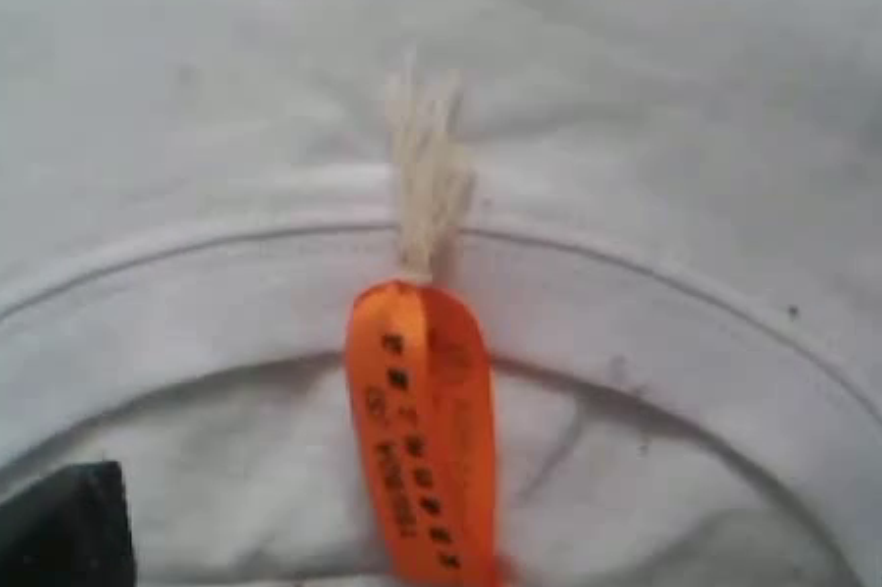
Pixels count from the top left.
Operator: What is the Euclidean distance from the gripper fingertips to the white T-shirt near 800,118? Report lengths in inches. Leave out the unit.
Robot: 2.8
